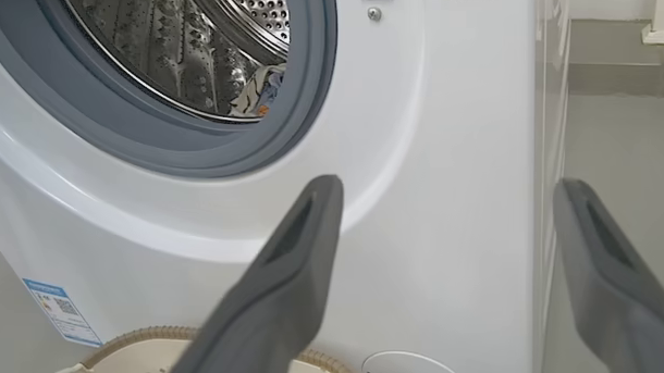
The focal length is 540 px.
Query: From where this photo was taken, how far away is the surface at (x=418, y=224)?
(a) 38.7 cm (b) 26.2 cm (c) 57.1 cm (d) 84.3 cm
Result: a
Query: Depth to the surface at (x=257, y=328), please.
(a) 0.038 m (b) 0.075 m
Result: b
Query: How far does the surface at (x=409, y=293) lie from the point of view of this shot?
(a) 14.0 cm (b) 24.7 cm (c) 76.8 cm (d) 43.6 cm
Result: d
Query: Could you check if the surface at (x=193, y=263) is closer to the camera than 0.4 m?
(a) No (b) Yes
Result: a
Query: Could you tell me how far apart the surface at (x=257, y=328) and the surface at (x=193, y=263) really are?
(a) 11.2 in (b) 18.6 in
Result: b
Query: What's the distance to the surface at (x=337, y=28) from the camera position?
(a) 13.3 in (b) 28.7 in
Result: a
